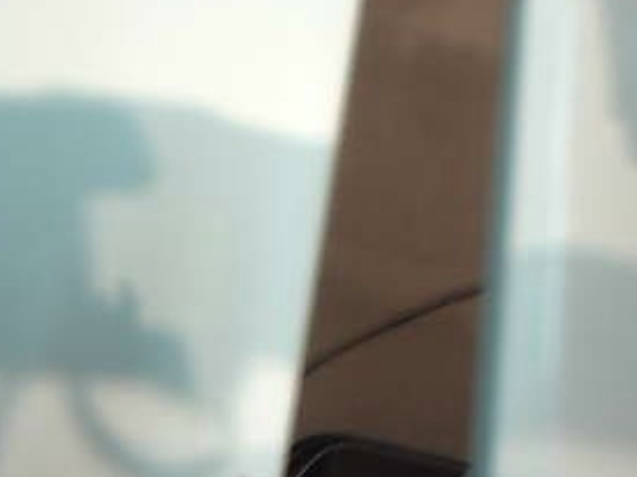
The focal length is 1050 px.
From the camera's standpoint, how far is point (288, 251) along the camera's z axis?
31.1cm

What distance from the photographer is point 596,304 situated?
330 millimetres

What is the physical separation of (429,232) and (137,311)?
677mm

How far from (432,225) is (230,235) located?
659 mm

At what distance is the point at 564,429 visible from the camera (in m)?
0.31

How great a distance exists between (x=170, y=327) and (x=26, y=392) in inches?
1.61

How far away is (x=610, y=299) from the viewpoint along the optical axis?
0.33 m

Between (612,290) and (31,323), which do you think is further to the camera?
(612,290)

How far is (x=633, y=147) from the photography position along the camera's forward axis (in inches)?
13.97

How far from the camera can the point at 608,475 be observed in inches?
12.23

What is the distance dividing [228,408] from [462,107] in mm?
750

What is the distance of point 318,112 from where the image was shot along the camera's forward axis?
0.33 m

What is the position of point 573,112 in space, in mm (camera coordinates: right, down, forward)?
(87, -43, 354)

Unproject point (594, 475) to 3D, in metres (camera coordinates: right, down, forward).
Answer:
(0.079, 0.068, 0.309)

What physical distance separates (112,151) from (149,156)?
1.1 cm

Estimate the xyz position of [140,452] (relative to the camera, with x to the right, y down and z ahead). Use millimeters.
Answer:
(-46, 55, 278)

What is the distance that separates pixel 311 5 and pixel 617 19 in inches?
4.45

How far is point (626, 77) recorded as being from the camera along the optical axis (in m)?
0.36

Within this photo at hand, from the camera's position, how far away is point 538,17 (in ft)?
1.20
